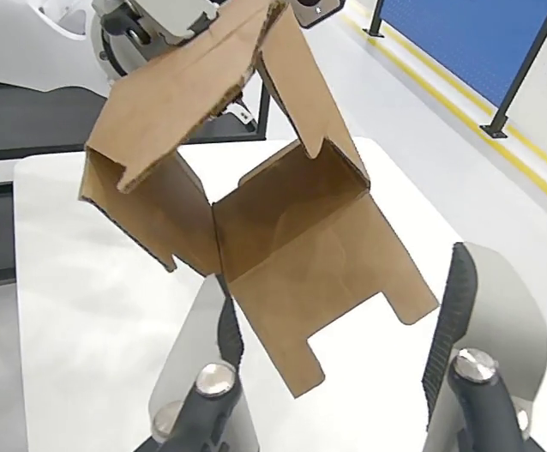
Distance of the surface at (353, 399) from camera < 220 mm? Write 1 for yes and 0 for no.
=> 0
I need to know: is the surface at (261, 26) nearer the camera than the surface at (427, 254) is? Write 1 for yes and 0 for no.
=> 1
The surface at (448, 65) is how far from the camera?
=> Roughly 2098 mm.
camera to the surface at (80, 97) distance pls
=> Roughly 1011 mm.
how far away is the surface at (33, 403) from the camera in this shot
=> Roughly 383 mm.
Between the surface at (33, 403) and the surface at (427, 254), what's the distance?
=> Roughly 472 mm.
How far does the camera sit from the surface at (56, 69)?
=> Roughly 338 mm.
